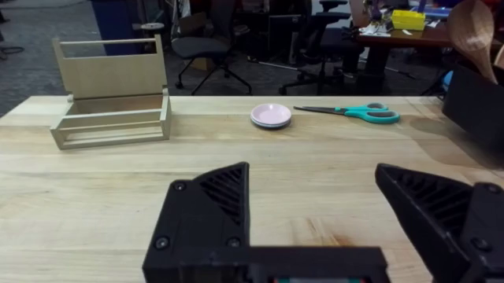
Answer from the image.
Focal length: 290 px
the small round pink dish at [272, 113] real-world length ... 8.0 cm.
